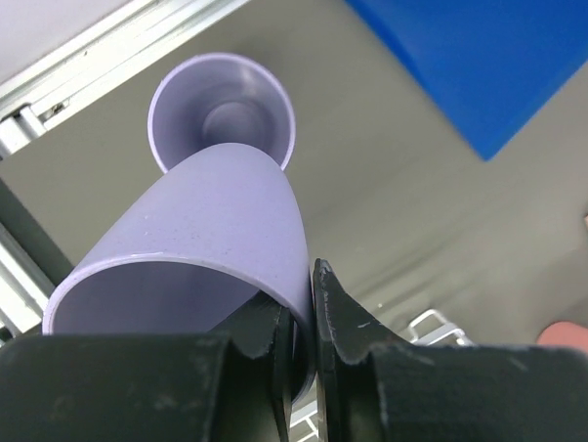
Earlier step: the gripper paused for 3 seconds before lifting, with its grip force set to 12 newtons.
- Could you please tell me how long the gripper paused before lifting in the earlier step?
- The gripper paused for 3 seconds before lifting.
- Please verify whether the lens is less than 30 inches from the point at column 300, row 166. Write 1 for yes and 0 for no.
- 1
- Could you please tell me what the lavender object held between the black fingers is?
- It is a cup.
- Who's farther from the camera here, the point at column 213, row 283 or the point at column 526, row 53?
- The point at column 526, row 53
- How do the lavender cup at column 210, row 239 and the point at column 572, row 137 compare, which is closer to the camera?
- The lavender cup at column 210, row 239
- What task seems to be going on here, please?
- Stacking one cup into another
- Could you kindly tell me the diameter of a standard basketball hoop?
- A standard basketball hoop is 18 inches (about 46 cm) in diameter.
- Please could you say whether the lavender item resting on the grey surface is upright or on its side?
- Upright
